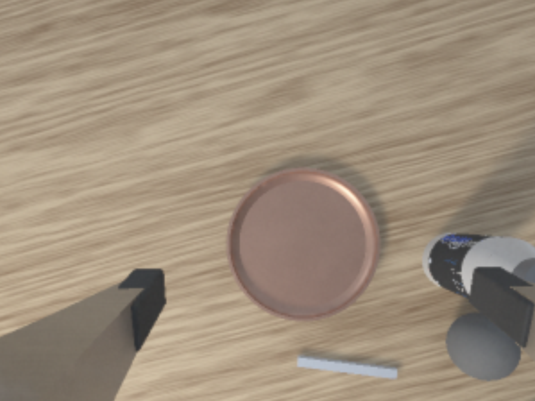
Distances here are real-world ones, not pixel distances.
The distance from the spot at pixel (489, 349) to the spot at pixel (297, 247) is 17.8 centimetres.
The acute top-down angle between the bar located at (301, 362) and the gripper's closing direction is 7°.
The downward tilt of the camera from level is 86°.
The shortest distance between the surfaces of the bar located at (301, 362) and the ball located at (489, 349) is 4.8 centimetres.
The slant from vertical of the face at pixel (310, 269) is 90°.
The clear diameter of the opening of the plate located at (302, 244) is 13.7 centimetres.
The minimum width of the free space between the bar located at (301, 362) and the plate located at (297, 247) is 3.6 centimetres.
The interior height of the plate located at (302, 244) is 0.8 centimetres.
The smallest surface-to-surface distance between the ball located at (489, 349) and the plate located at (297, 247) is 7.9 centimetres.
